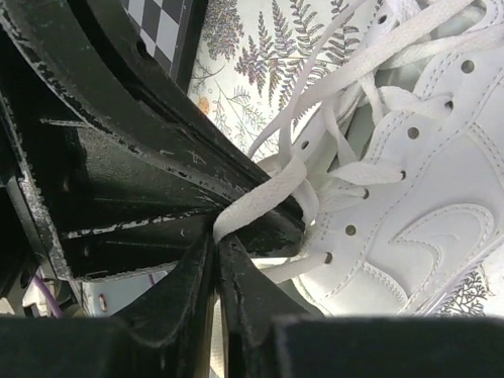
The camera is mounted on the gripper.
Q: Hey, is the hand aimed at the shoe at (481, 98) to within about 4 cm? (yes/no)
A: No
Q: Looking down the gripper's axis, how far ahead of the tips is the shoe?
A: Approx. 2.9 cm
